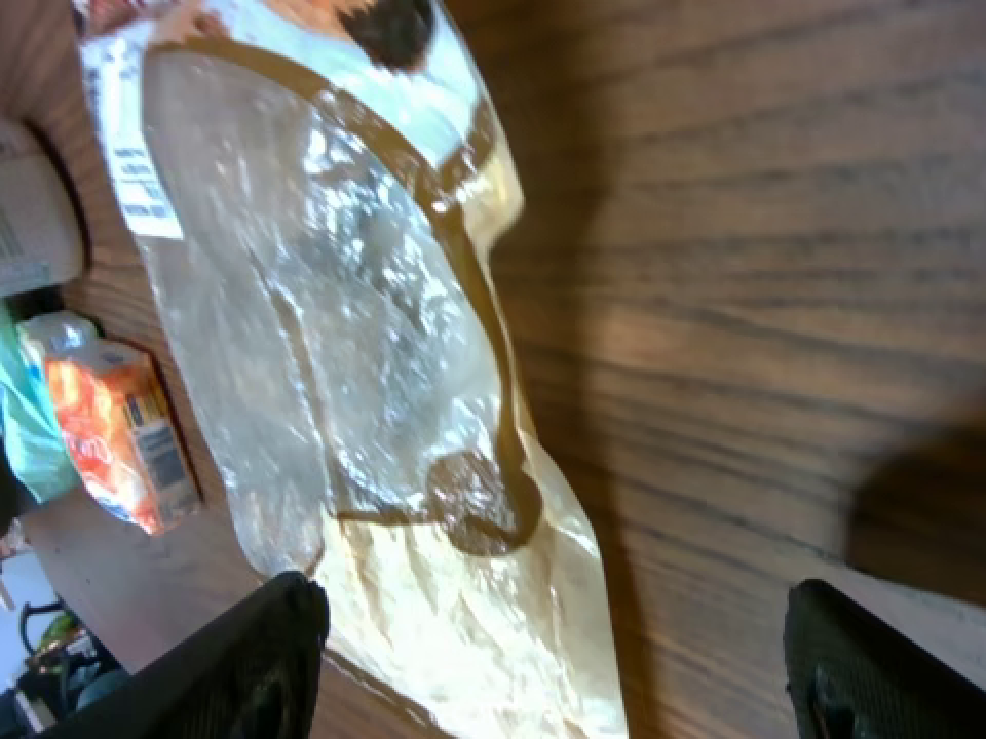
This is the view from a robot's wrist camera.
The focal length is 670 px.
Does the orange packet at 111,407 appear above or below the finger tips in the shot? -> Above
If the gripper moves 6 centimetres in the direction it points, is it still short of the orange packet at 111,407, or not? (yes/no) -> Yes
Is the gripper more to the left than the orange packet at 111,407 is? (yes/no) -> No
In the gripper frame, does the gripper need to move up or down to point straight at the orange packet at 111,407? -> Down
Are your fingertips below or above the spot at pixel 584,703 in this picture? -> Above
